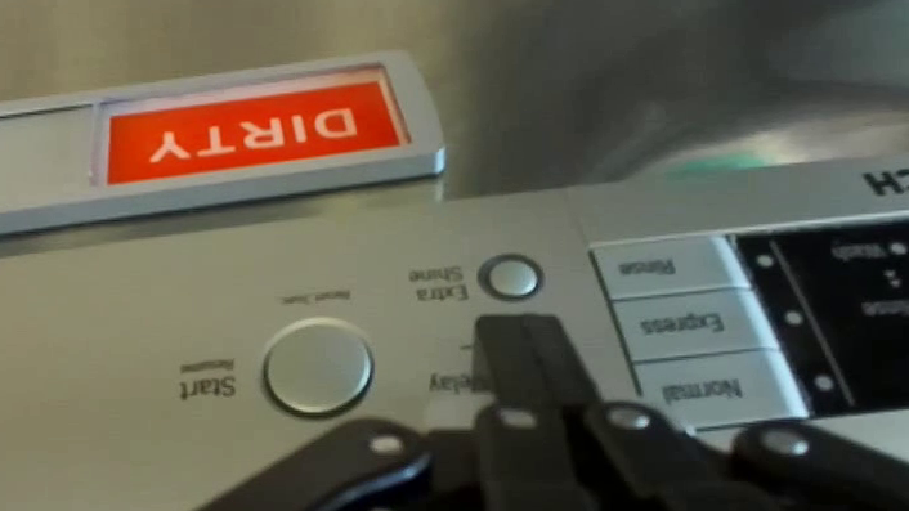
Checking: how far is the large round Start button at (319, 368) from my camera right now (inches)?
7.2 inches.

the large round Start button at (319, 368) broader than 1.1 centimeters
Yes.

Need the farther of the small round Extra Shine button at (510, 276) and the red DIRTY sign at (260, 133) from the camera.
The red DIRTY sign.

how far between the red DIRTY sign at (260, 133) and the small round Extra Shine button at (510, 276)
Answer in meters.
0.086 meters.

